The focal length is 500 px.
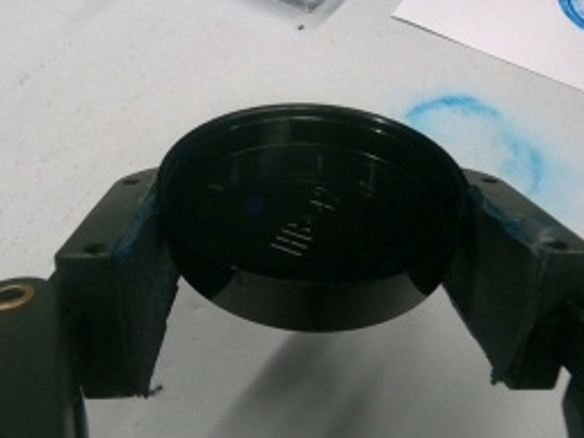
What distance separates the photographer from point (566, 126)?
6.52 inches

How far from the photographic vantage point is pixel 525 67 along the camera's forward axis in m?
0.180

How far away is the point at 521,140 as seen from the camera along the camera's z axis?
164 millimetres

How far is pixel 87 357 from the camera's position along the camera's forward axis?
0.066 meters

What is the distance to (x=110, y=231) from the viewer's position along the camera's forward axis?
7.1 cm

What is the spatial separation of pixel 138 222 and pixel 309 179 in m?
0.034

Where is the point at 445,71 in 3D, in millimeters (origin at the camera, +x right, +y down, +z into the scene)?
(55, -53, 181)

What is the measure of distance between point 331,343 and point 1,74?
0.557 ft

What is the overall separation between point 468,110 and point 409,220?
0.328ft

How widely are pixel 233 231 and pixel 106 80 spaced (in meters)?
0.131

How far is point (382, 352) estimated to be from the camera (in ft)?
0.430

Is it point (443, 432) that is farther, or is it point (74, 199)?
point (74, 199)

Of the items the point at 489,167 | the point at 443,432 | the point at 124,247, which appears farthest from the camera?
the point at 489,167

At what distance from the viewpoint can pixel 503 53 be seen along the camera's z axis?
18.4cm

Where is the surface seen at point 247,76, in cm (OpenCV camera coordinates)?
(-1.7, -5.3, 18.7)

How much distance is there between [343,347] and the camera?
133 mm

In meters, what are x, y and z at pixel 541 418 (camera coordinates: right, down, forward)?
(0.061, 0.049, 0.121)

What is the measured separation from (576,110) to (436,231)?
11.6 cm

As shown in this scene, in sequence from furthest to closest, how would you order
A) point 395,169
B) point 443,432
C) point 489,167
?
point 489,167 → point 443,432 → point 395,169

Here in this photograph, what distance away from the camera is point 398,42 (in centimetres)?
19.1

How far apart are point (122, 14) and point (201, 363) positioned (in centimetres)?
15.6
